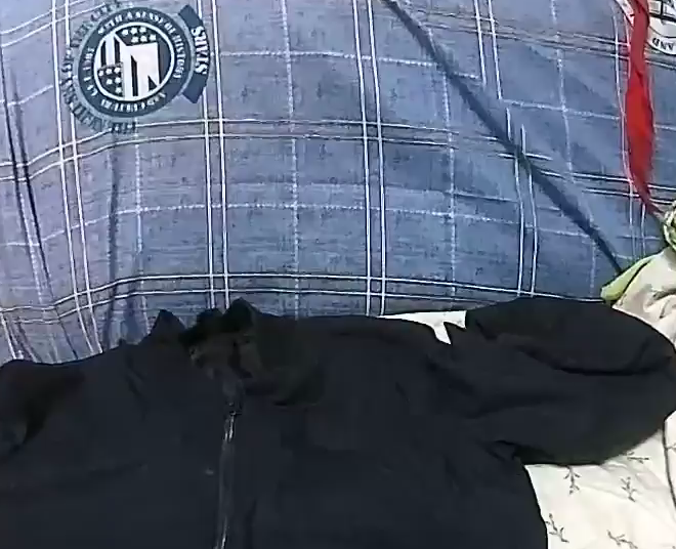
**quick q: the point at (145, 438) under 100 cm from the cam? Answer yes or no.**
yes

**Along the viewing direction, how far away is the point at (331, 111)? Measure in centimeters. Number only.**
62.0

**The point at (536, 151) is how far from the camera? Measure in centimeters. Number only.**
62.8

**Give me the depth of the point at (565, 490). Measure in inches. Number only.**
17.5

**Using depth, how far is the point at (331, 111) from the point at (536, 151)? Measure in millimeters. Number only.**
213

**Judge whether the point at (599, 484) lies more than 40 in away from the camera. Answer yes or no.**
no

